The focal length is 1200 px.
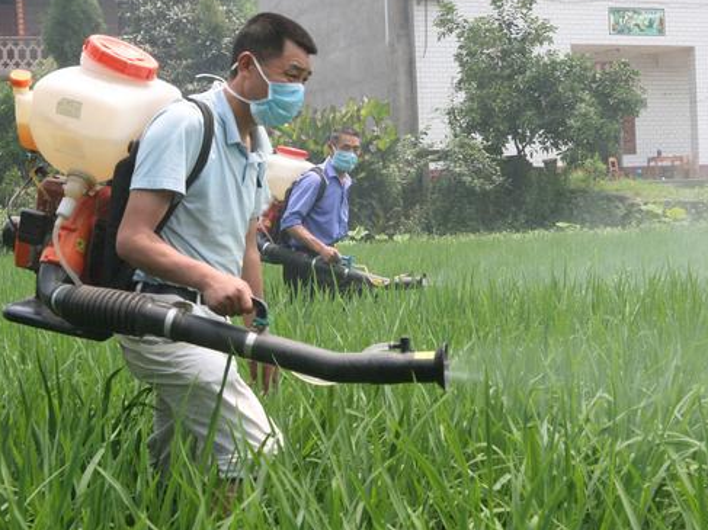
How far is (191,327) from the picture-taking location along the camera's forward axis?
2195 mm

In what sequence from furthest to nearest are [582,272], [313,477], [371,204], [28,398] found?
1. [371,204]
2. [582,272]
3. [28,398]
4. [313,477]

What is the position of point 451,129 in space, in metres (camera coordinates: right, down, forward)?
(1.48, -2.05, 18.16)

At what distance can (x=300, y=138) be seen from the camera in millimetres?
16936

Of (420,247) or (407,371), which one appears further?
(420,247)

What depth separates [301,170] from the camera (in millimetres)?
5901

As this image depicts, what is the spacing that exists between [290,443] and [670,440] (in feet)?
2.47

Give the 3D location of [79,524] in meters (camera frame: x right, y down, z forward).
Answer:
(-0.47, 0.45, 2.07)

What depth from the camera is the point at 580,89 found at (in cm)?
1754

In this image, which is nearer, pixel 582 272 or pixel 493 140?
pixel 582 272

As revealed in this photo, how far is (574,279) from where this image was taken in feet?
18.2

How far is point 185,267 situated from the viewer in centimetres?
239

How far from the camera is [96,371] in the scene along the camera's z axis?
11.0 ft

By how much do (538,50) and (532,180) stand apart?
2.90m

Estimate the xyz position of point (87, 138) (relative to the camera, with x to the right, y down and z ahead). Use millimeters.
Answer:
(-546, -260, 2477)

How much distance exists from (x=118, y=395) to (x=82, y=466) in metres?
0.67

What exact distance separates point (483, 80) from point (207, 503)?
53.2ft

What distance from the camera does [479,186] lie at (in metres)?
17.2

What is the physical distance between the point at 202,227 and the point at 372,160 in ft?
47.2

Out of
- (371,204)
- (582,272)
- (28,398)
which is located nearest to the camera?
(28,398)

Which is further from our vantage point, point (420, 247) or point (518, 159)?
point (518, 159)

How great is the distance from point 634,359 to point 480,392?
0.60 meters

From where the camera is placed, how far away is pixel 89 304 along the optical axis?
7.56 ft
